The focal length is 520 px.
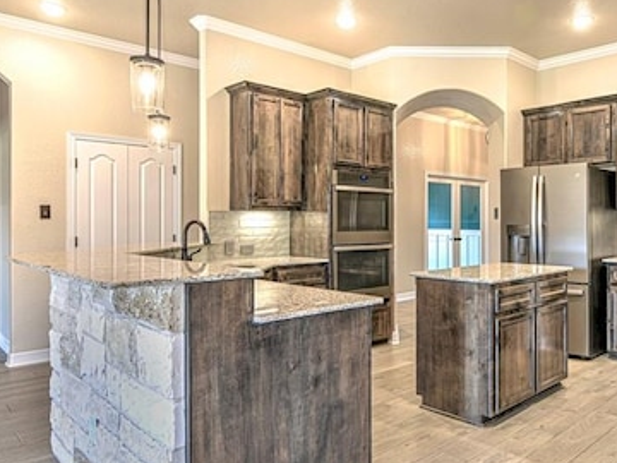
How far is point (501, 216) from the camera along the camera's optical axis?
5.20 meters

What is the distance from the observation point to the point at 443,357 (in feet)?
11.0

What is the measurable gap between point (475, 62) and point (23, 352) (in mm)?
5281

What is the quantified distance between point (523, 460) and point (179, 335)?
199 cm

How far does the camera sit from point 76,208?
5579 mm

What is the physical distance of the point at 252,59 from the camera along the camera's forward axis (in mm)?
5238

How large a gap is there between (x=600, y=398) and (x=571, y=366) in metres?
0.88

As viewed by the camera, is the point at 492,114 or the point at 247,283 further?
the point at 492,114

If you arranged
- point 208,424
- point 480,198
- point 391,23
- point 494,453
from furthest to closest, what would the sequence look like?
point 480,198 > point 391,23 > point 494,453 > point 208,424

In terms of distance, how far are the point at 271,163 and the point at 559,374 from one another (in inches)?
124

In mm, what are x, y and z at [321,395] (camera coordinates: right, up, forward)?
(70, -701, 2256)

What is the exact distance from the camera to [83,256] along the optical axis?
2.87 meters

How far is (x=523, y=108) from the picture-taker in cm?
541

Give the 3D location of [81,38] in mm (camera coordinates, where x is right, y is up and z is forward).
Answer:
(-2169, 1906, 5539)

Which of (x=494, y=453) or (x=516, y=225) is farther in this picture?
(x=516, y=225)

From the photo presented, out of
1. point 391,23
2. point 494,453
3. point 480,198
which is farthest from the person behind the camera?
point 480,198

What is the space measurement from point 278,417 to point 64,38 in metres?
4.78

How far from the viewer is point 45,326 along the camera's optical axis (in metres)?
5.51

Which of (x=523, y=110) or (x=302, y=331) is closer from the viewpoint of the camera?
(x=302, y=331)

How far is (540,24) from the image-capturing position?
14.7 ft

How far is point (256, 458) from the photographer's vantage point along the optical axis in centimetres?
208

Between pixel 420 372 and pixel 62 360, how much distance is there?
215 centimetres

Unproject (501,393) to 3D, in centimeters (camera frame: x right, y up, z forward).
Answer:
(125, -105, 318)
